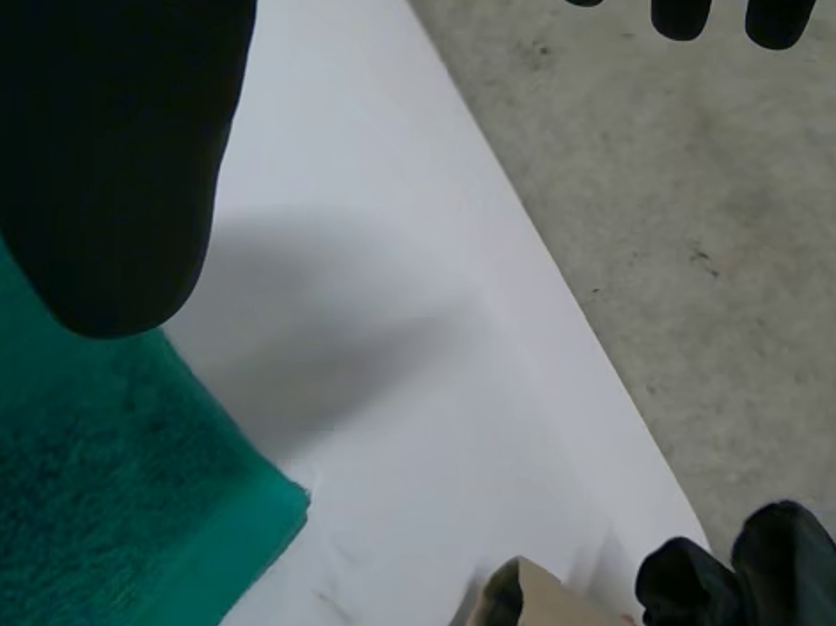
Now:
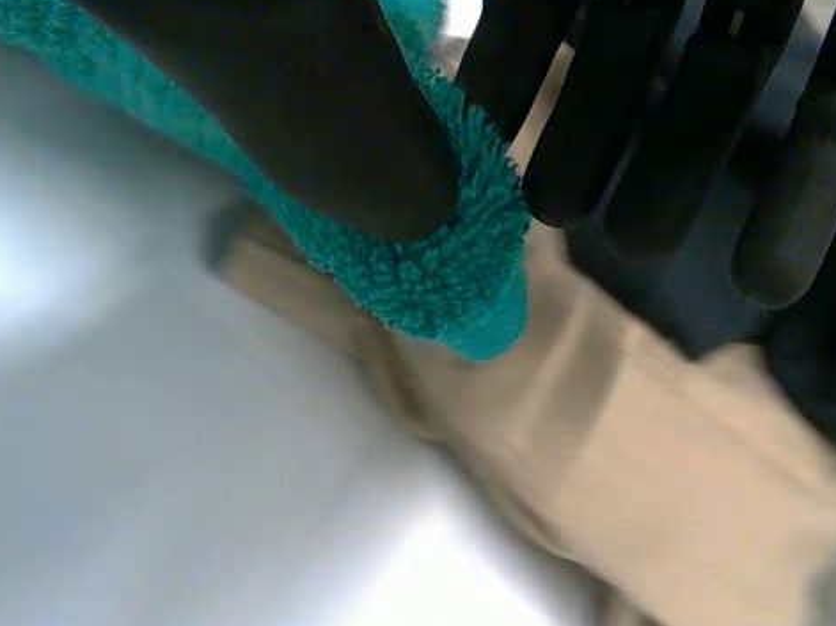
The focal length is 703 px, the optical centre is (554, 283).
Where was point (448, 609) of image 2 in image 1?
out of view
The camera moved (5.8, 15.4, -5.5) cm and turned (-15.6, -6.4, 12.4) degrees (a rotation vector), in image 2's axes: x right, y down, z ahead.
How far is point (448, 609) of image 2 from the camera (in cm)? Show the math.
Match in image 1: out of view, so can't triangulate
Depth: about 30.5 cm
